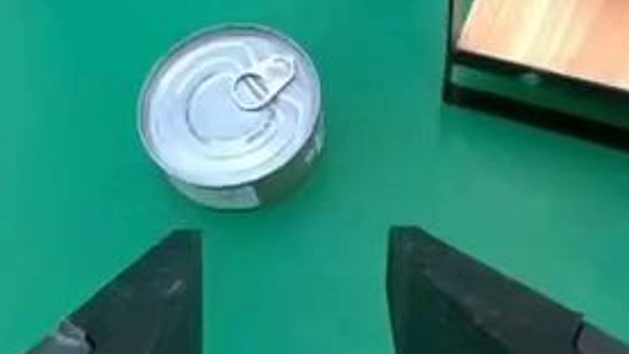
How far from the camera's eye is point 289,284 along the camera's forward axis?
33.2cm

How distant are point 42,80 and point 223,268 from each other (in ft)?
0.52

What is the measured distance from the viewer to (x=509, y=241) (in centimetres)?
32.9

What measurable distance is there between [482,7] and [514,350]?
0.910 feet

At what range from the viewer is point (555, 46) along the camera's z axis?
316mm

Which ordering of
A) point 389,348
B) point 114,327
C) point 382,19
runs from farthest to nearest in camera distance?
point 382,19 → point 389,348 → point 114,327

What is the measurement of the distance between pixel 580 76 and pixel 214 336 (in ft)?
0.62

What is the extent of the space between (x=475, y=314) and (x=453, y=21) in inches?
9.52

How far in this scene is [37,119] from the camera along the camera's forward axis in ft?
1.27

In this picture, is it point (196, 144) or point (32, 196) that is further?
point (32, 196)

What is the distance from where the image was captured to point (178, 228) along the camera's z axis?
1.146 feet

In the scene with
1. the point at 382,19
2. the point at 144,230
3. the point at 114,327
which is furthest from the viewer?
the point at 382,19

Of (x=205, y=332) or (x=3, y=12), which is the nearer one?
(x=205, y=332)

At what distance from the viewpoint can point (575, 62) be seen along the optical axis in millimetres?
312

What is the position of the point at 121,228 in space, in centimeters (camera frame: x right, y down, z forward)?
(-9.5, 2.5, 35.3)

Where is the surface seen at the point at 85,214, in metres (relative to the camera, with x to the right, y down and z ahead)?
(-0.115, 0.019, 0.358)

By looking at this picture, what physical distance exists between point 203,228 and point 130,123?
7.4cm

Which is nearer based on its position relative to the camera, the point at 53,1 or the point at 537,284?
the point at 537,284

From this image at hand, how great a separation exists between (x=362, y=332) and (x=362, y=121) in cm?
10.2

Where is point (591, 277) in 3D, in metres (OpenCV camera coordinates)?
(0.111, 0.041, 0.319)

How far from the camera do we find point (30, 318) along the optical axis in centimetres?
33.8

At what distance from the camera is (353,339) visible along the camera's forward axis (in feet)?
1.04

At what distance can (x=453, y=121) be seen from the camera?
357 mm
